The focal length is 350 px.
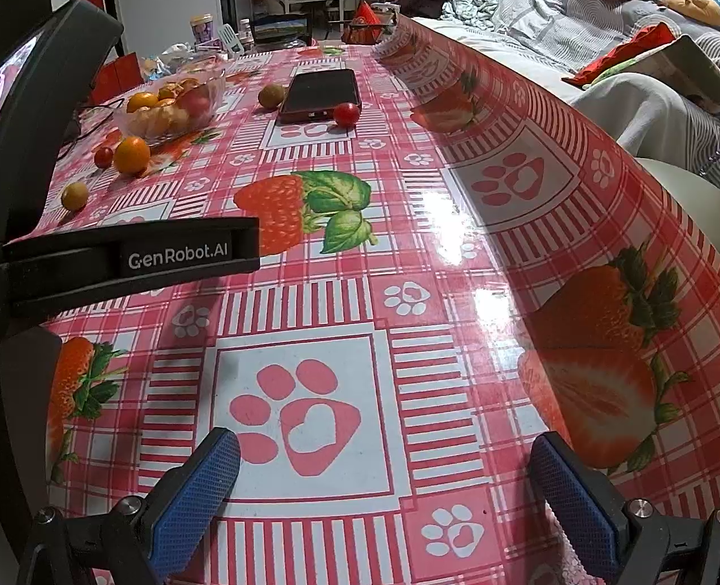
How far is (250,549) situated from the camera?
82 mm

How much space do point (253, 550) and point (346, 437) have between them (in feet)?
0.16

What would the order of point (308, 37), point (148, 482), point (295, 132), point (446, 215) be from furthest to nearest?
point (308, 37) > point (295, 132) > point (446, 215) > point (148, 482)

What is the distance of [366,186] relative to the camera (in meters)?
0.20

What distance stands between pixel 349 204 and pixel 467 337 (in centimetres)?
10.1

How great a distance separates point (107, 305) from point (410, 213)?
172 mm

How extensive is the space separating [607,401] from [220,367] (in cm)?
14.8

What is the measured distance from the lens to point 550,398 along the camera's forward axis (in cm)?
11.1

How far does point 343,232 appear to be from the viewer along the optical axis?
17.6cm

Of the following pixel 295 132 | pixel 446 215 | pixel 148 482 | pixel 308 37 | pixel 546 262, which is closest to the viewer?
pixel 148 482

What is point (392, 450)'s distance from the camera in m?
0.10

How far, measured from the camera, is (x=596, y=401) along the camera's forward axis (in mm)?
101

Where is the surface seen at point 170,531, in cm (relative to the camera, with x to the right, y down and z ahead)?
(-4.6, 5.3, 5.8)

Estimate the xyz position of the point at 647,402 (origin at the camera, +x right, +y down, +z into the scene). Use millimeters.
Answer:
(100, 35, 86)

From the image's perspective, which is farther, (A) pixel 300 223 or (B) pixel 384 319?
(A) pixel 300 223

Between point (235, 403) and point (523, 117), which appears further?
point (523, 117)

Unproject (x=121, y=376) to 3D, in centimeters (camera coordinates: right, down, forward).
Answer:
(-10.6, 3.3, 12.4)

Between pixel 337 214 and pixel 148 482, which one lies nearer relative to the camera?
pixel 148 482

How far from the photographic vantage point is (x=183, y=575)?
7.4 cm

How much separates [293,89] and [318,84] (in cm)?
2.8

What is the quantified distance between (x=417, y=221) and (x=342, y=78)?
0.27m

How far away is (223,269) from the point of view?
97 mm

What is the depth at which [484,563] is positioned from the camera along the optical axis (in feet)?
0.25
